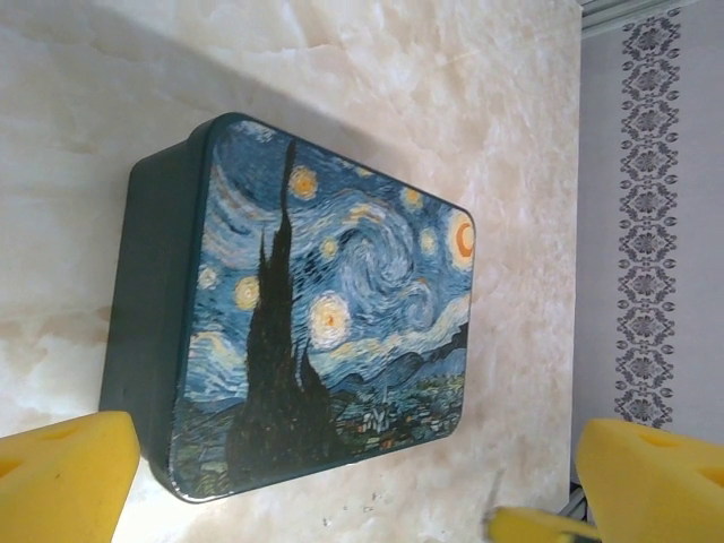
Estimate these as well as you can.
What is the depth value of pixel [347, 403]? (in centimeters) 18.8 cm.
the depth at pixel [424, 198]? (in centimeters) 22.4 cm.
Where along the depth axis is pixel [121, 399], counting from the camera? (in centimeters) 16.7 cm.
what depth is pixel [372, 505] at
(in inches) 12.3 in.
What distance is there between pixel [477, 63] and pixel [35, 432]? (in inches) 17.4 in.
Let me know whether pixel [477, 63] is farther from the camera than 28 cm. Yes.
